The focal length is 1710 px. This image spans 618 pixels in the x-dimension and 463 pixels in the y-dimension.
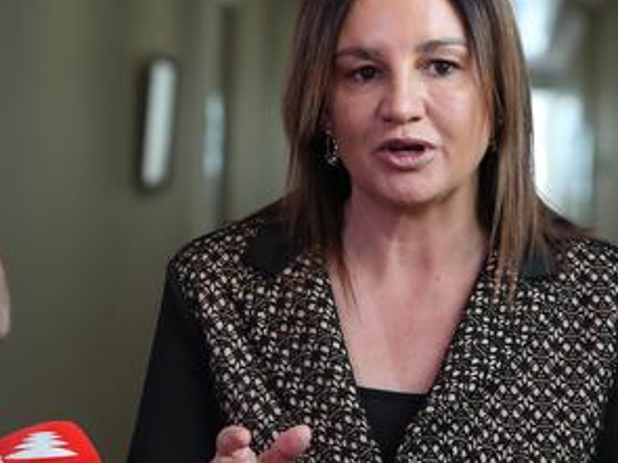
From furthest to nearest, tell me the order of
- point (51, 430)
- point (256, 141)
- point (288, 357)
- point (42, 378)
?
1. point (256, 141)
2. point (42, 378)
3. point (288, 357)
4. point (51, 430)

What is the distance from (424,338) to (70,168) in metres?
3.55

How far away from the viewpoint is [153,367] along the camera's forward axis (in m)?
1.78

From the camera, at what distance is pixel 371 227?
1856 mm

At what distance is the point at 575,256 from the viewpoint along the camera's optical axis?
182 centimetres

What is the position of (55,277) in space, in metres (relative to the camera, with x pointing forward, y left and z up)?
(5.10, 0.76, -0.14)

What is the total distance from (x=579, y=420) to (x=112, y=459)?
4.52m

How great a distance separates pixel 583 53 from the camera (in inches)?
580

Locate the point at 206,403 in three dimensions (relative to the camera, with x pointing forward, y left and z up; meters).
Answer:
(1.77, 0.11, -0.18)

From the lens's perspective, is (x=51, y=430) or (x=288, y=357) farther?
(x=288, y=357)

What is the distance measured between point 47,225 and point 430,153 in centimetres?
332

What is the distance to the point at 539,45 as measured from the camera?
17576 millimetres

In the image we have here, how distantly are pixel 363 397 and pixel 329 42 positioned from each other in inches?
14.6

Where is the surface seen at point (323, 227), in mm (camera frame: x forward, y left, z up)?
(1868, -16, 4)

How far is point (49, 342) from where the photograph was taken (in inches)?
198

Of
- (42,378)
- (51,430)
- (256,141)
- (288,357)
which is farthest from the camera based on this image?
(256,141)

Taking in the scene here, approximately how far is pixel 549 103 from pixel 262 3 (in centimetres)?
1192

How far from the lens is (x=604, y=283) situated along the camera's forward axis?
1.78 m

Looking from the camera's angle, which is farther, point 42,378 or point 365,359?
point 42,378

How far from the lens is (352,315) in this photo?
1.80 meters

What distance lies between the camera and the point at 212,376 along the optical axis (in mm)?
1752

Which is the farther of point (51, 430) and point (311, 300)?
point (311, 300)

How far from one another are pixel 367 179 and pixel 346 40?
0.15 metres
